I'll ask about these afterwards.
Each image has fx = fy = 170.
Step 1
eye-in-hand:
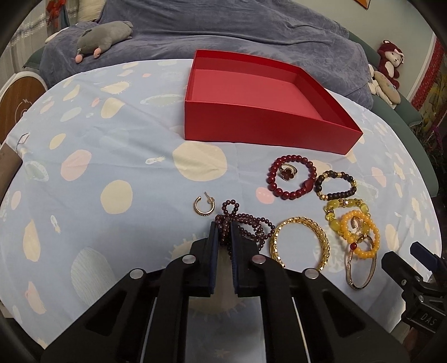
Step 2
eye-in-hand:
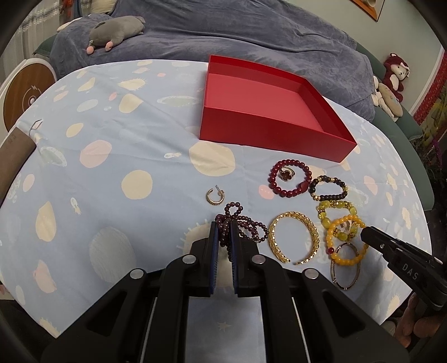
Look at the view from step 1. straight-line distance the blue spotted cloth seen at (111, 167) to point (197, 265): 13.5 centimeters
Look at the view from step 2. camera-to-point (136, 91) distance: 25.4 centimeters
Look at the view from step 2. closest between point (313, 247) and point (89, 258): point (89, 258)
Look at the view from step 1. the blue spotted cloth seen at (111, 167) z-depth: 14.7 centimeters
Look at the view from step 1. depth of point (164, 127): 18.3 centimeters
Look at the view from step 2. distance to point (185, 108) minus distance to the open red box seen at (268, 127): 5.0 centimeters
